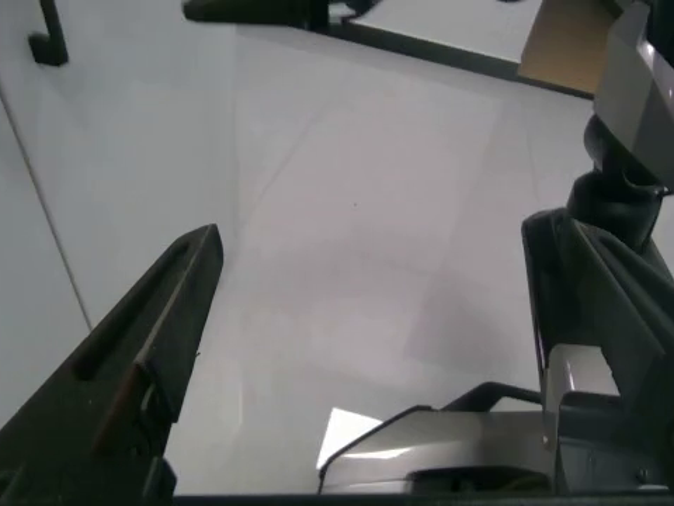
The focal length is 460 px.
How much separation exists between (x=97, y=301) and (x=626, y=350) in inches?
22.70

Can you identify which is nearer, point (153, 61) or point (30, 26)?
point (30, 26)

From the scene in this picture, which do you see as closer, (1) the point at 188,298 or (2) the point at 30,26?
(1) the point at 188,298

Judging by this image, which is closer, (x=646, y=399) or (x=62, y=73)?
(x=646, y=399)

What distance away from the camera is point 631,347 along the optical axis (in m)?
0.092

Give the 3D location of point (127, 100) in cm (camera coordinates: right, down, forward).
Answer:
(-23.0, -16.8, 51.5)

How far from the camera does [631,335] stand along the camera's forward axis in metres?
0.092

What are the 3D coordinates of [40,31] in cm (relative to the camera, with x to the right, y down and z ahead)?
(-23.7, -17.7, 37.6)

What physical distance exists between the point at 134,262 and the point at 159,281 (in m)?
0.563

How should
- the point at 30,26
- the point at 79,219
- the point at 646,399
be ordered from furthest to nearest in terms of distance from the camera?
the point at 79,219
the point at 30,26
the point at 646,399

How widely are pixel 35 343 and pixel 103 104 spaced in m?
0.248

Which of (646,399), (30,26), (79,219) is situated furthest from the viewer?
(79,219)

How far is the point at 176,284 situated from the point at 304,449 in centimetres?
72.0

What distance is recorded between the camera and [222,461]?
28.17 inches

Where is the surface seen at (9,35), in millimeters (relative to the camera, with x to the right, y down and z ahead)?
(-243, -161, 352)

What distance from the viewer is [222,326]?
89.6 centimetres

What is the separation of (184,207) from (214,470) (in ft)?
1.337

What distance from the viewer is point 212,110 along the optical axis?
73.6 cm

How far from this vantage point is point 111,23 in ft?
1.499

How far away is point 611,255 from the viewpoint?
0.360 feet

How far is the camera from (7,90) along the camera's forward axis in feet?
1.186

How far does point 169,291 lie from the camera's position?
10.0 centimetres

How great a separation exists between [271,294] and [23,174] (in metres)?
0.600
